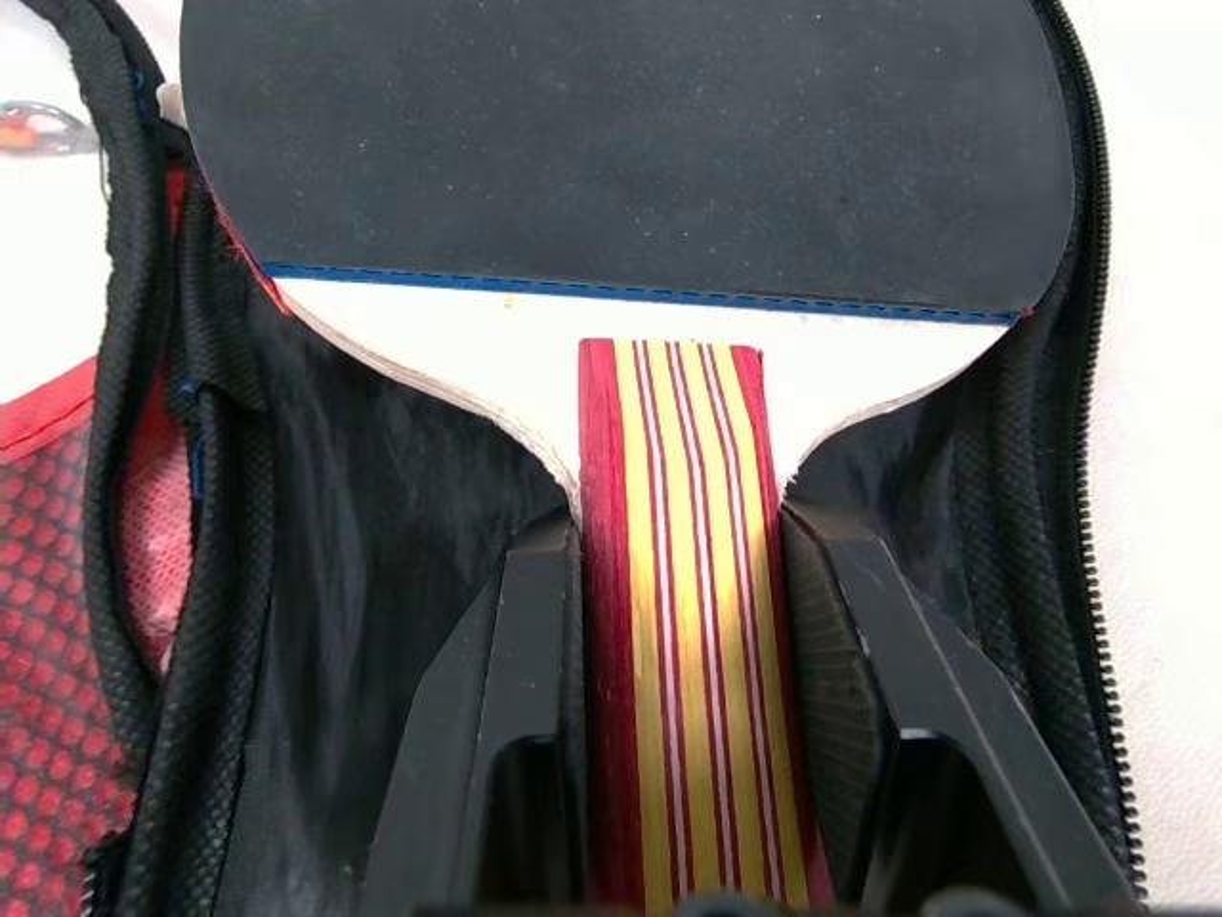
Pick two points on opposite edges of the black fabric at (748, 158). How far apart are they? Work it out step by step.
True size ≈ 14.7 cm
Edge pixels: (201, 158), (1070, 158)
Size in the image = 1070 - 201 = 869 px
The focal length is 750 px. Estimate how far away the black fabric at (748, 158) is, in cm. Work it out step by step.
Depth = focal length · true size / size in the image = 750 · 14.7 / 869 = 12.7 cm
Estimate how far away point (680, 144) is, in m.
0.12
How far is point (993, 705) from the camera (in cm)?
6.1
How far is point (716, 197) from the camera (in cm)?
11.8
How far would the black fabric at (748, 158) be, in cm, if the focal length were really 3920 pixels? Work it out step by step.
Depth = focal length · true size / size in the image = 3920 · 14.7 / 869 = 66.3 cm
